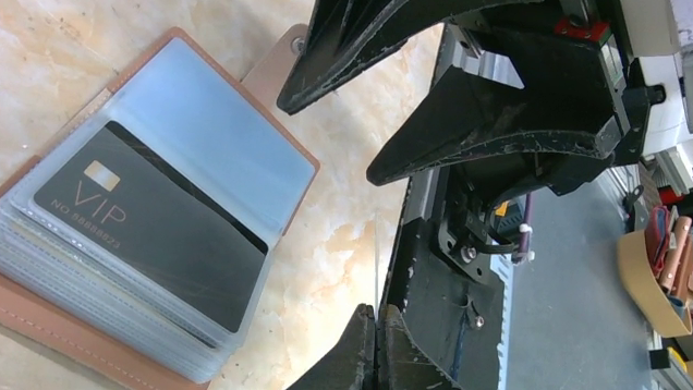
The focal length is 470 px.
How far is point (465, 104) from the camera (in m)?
0.240
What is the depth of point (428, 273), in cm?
34.4
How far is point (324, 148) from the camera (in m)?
0.299
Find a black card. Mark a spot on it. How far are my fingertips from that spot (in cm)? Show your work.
Where the fingertips would meet: at (377, 316), depth ≈ 14.9 cm
Black card: at (117, 194), depth ≈ 17.5 cm
Forward = object depth - fingertip depth = 17.5 - 14.9 = 2.6 cm
Right of the fingertips ≈ -9.7 cm
Down from the fingertips ≈ -4.2 cm
Straight-line distance = sqrt(forward^2 + right^2 + down^2) = sqrt(2.6^2 + (-9.7)^2 + (-4.2)^2) = 10.9 cm
